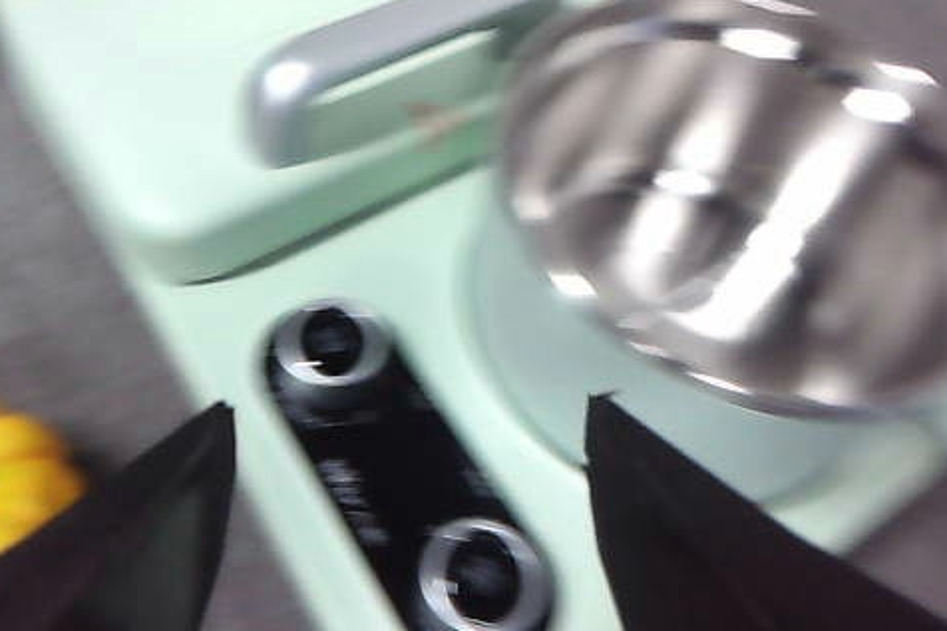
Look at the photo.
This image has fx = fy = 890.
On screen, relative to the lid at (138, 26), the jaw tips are lower.
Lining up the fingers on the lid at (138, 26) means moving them 10.7 cm left and 1.3 cm up.
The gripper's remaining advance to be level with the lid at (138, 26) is 25.3 cm.
